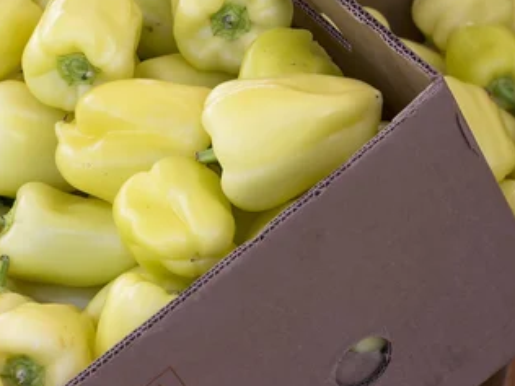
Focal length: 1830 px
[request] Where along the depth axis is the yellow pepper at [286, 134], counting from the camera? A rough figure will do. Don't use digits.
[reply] One hundred ten centimetres.
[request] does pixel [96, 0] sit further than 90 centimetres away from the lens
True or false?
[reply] True.
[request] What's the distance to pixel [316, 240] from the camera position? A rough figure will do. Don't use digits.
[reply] One hundred two centimetres.
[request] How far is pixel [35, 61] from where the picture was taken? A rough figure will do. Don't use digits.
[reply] One hundred twenty-two centimetres.
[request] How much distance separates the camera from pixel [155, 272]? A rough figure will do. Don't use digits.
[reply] One hundred fourteen centimetres.
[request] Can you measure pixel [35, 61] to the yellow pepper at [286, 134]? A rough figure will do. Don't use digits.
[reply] Twenty centimetres.
